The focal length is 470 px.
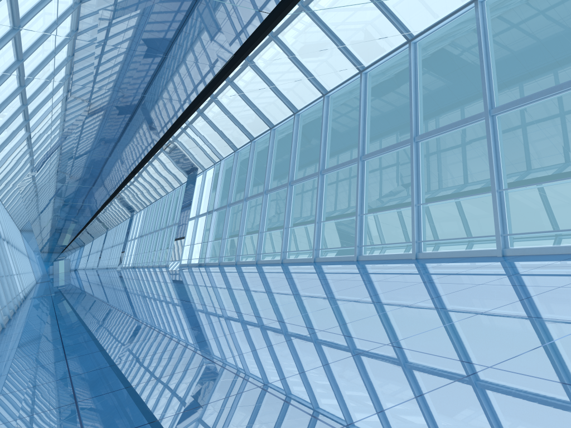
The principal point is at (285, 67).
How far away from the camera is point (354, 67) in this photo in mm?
11556

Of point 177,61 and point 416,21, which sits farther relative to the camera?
point 416,21

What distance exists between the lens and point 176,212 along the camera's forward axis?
1120 inches

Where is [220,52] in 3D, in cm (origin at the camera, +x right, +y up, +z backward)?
(-100, 23, -724)

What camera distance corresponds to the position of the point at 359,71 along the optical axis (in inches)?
483

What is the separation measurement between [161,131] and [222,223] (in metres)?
27.9

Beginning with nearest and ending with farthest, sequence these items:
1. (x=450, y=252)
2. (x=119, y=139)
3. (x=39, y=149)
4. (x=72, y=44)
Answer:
(x=72, y=44), (x=450, y=252), (x=119, y=139), (x=39, y=149)

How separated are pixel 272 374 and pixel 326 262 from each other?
875cm

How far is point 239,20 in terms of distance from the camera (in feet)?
20.8

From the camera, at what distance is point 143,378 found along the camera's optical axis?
12.0 ft

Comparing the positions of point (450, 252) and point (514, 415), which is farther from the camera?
point (450, 252)

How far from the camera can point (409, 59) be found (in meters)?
10.6

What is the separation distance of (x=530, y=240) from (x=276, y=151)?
28726mm

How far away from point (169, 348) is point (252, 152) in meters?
14.4

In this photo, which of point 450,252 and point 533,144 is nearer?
point 450,252

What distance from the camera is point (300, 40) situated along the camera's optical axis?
765cm

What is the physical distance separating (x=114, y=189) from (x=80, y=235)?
32840 millimetres

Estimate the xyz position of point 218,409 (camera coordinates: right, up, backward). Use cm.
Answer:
(-38, -196, -270)

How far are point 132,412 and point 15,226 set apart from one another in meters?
18.8

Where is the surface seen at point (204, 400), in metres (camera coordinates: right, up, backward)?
(-0.49, -2.05, -2.89)

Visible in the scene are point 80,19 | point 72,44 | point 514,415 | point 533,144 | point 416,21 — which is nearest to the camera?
point 514,415

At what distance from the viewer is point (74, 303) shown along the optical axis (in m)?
12.0

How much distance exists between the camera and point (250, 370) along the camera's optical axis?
11.0 ft
